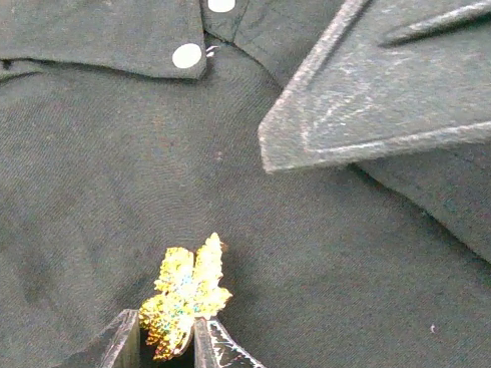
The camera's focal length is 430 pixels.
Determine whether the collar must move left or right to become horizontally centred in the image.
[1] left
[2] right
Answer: [2] right
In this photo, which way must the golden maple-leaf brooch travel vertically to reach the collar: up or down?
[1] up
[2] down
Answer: [1] up
